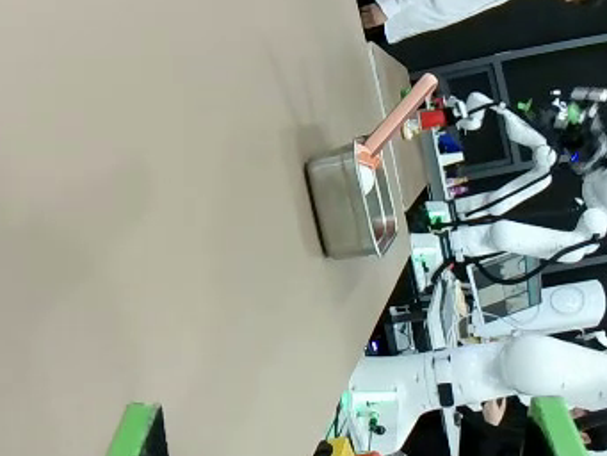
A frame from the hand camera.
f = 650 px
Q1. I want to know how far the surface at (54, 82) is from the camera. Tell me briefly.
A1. The surface at (54, 82) appears at a camera distance of 28.3 centimeters.

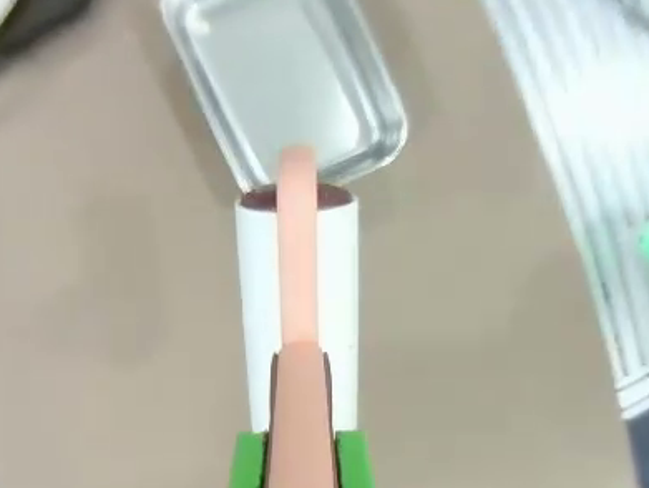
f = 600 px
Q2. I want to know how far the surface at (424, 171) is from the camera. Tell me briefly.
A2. The surface at (424, 171) appears at a camera distance of 49.1 centimeters.

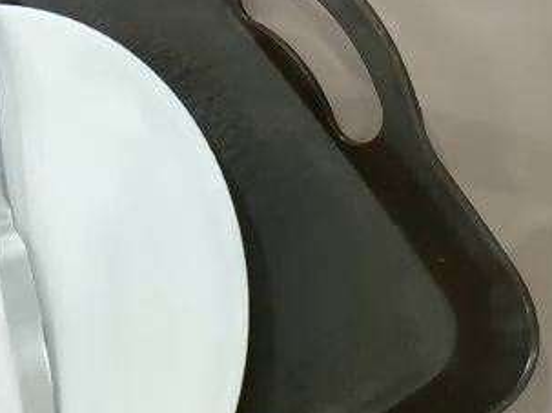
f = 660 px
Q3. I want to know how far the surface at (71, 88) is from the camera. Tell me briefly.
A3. The surface at (71, 88) appears at a camera distance of 24.1 centimeters.

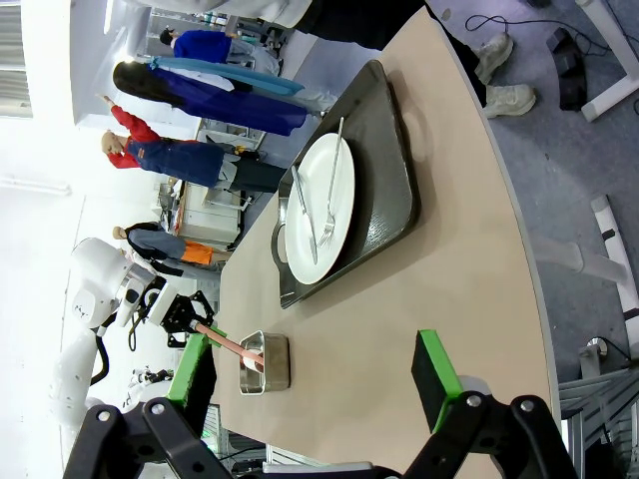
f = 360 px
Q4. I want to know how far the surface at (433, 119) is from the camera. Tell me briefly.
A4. The surface at (433, 119) appears at a camera distance of 39.9 centimeters.

